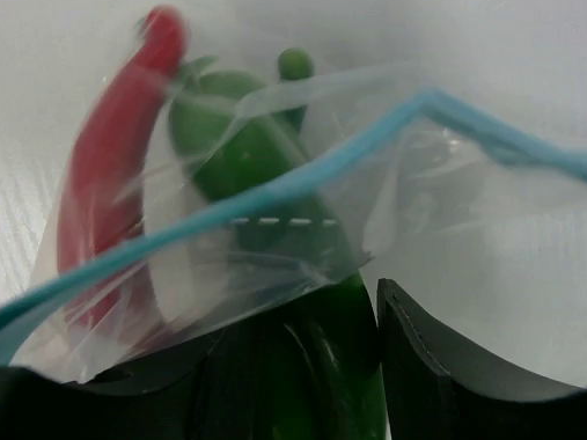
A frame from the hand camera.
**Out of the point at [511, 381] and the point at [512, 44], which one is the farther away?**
the point at [512, 44]

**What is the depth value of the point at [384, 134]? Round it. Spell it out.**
sixteen centimetres

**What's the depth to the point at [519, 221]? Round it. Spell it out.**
seventeen centimetres

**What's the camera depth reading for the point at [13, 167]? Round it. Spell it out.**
sixteen centimetres

